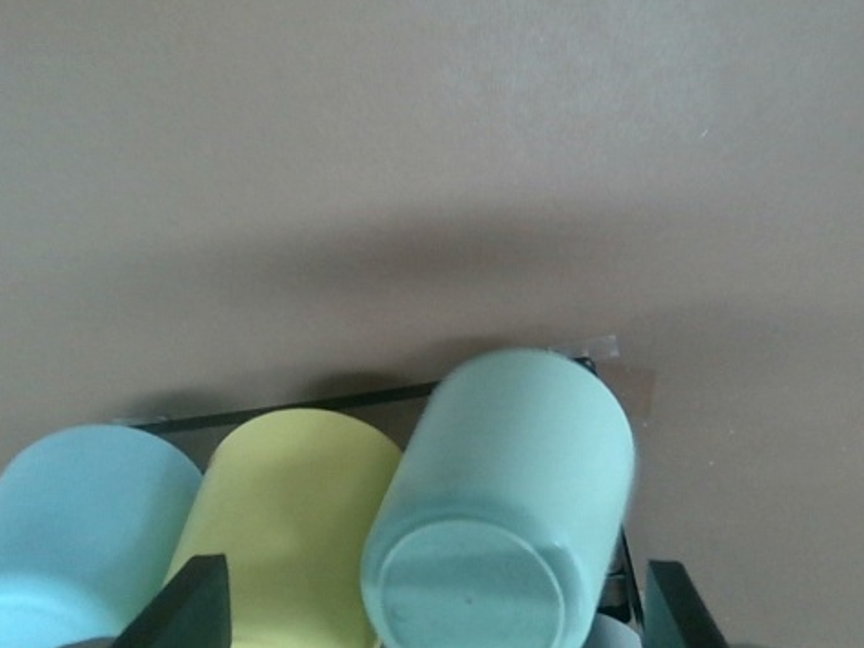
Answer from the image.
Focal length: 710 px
gripper has to go left to reach the light blue cup at <48, 535>? Write 1 for yes and 0 for no. Answer: 1
Looking at the gripper, is the sage green cup at <505, 519> off to its left or its right? Answer: right
Does reaching the yellow cup at <285, 570> mean moving the hand left or right? Answer: left
How far back from the lens is the sage green cup at <505, 519>? Answer: roughly 17.1 centimeters
